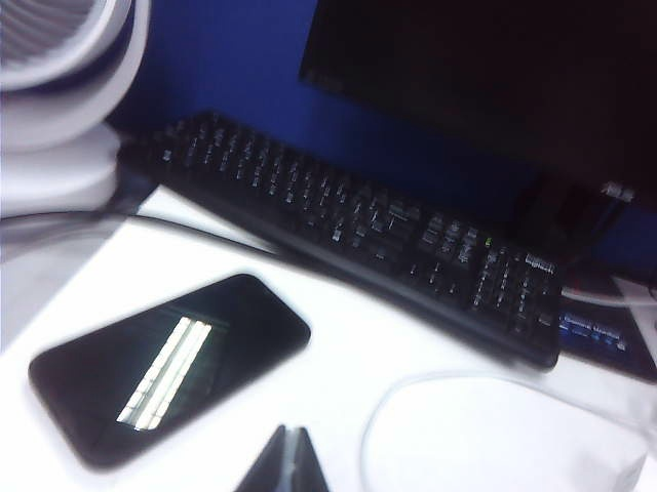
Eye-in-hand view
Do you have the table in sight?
yes
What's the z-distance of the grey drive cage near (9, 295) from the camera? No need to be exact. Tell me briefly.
I don't see any grey drive cage in this image.
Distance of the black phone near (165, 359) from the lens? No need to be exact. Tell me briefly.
About 11 in.
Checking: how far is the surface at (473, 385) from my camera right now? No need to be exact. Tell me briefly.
15 in, roughly.
